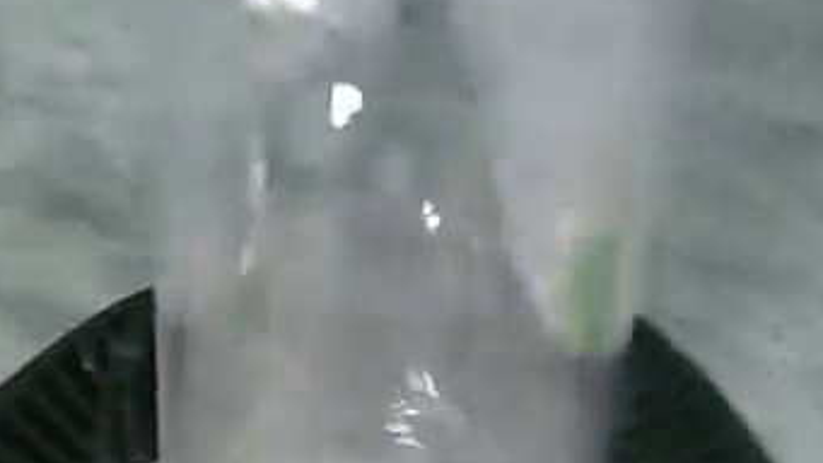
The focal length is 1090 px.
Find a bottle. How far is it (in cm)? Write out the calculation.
Location: (411, 148)
Opposite edges: (168, 130), (651, 197)
Size in pixels = sqrt((651 - 168)**2 + (197 - 130)**2) = 488 px
Actual size ~ 5.3 cm
Distance from the camera = focal length * actual size / size in pixels = 1090 * 5.3 / 488 = 11.8 cm
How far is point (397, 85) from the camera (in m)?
0.115
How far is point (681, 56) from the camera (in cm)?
11.1
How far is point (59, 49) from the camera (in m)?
0.116
